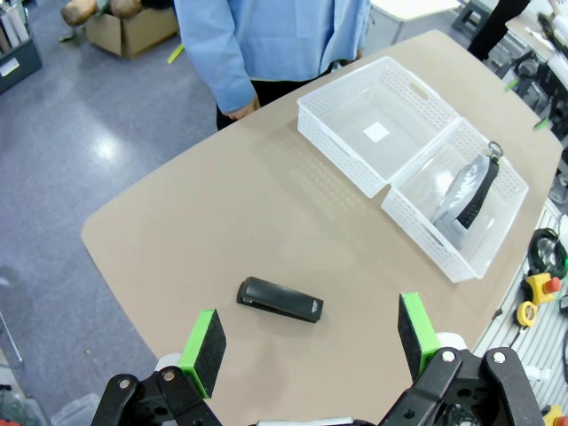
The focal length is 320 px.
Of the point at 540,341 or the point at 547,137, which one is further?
the point at 547,137

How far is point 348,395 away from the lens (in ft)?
1.356

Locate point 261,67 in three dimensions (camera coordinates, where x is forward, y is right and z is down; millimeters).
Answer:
(684, -55, -346)

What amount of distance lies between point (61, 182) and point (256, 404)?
64.50 inches

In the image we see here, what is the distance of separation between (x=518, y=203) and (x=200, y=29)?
69.4cm

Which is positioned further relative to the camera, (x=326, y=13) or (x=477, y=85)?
(x=477, y=85)

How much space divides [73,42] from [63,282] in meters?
2.040

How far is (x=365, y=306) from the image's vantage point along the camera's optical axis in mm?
474

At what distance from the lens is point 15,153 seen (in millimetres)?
1472

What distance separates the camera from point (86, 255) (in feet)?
4.284

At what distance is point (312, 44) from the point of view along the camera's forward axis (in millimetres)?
640

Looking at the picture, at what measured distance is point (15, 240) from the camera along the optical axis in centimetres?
126.2

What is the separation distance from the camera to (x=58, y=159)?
149.9 centimetres

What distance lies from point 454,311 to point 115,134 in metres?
1.799

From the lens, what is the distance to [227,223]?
0.500 meters

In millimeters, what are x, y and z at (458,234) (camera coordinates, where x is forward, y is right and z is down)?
(483, 287, 26)

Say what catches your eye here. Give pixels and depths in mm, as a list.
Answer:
- stapler (280, 300): 413 mm

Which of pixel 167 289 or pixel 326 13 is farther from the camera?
pixel 326 13
